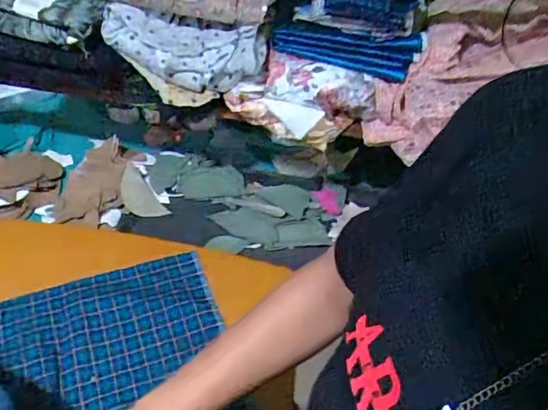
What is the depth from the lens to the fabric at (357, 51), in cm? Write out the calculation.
Edges: (271, 42), (418, 57)
True span across the line of sight ≈ 19.4 cm
Apparent span = √((418 - 271)² + (57 - 42)²) = 148 px
Focal length ≈ 510 px
Depth = focal length × true span / apparent span = 510 × 19.4 / 148 = 66.9 cm
